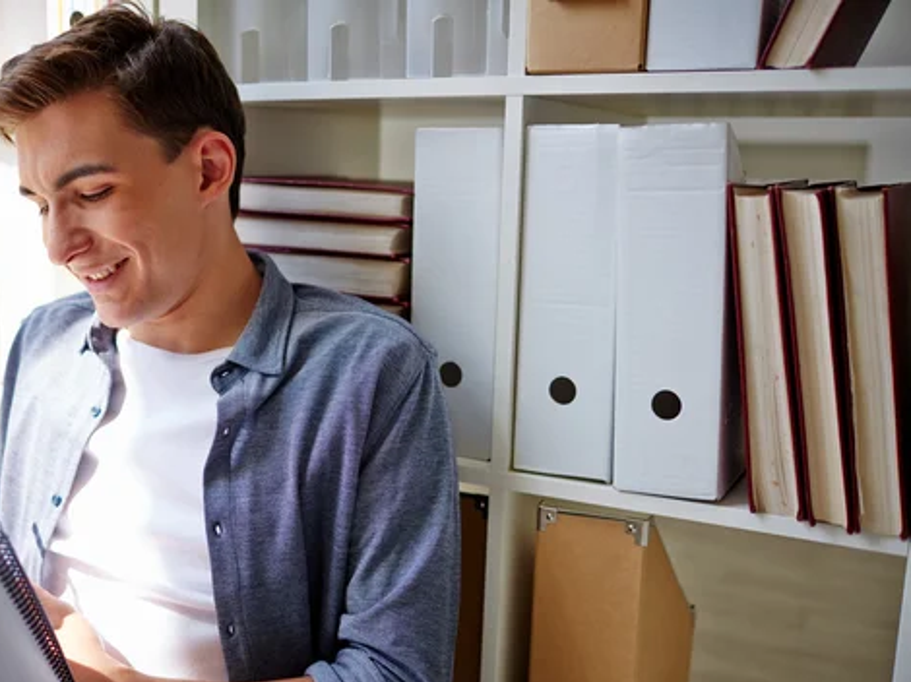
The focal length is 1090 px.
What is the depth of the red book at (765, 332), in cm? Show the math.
Opposite edges: (754, 186), (778, 516)
Physical size ≈ 31.2 cm
Size in pixels = √((778 − 754)² + (516 − 186)²) = 331 px
Distance = focal length × physical size ÷ size in pixels = 1090 × 31.2 ÷ 331 = 102.7 cm
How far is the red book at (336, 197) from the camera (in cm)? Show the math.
Opposite edges: (241, 192), (412, 204)
Physical size ≈ 20.6 cm
Size in pixels = √((412 − 241)² + (204 − 192)²) = 171 px
Distance = focal length × physical size ÷ size in pixels = 1090 × 20.6 ÷ 171 = 131.3 cm
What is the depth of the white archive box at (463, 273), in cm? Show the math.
Opposite edges: (469, 127), (459, 456)
Physical size ≈ 36.5 cm
Size in pixels = √((469 − 459)² + (456 − 127)²) = 329 px
Distance = focal length × physical size ÷ size in pixels = 1090 × 36.5 ÷ 329 = 120.9 cm
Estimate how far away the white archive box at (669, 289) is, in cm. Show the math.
Opposite edges: (678, 123), (678, 499)
Physical size ≈ 36.9 cm
Size in pixels = 499 − 123 = 376 px
Distance = focal length × physical size ÷ size in pixels = 1090 × 36.9 ÷ 376 = 107.0 cm
